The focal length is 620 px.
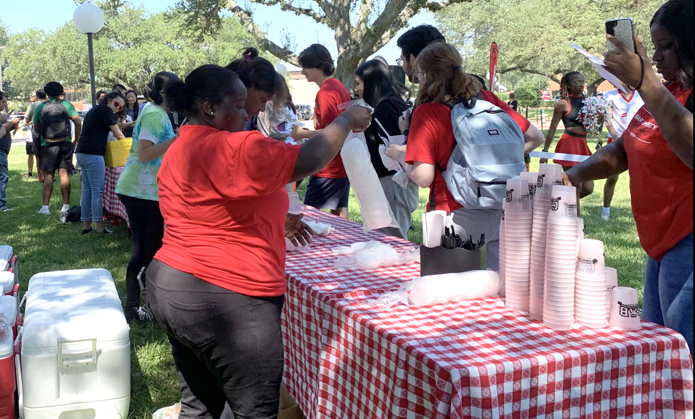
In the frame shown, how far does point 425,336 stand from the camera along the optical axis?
72.3 inches

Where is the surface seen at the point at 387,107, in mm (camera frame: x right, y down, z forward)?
(289, -730, 4438)

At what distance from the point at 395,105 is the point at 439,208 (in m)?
1.69

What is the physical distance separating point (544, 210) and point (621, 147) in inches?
24.7

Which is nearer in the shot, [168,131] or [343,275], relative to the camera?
[343,275]

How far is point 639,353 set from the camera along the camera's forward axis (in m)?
1.77

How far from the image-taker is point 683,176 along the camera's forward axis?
187 centimetres

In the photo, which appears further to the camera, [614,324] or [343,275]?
[343,275]

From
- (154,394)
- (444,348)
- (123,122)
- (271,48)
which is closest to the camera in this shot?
(444,348)

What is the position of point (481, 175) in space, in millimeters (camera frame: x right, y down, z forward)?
(584, -150, 2693)

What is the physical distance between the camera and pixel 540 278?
1.92 m

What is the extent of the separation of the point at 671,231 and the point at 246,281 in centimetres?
133

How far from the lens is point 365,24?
17.0 m

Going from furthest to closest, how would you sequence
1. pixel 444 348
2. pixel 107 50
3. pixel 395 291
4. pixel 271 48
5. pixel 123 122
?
pixel 107 50, pixel 271 48, pixel 123 122, pixel 395 291, pixel 444 348

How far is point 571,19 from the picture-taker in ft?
87.4

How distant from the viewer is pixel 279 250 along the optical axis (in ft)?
6.55

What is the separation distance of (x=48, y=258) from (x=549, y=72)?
28.3 meters

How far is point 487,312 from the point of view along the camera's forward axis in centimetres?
206

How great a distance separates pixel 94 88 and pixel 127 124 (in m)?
1.57

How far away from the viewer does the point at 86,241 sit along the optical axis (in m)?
7.07

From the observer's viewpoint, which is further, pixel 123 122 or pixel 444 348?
pixel 123 122

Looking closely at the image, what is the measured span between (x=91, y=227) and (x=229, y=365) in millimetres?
6420

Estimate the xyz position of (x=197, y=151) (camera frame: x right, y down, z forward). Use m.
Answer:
(-0.44, -0.17, 1.83)
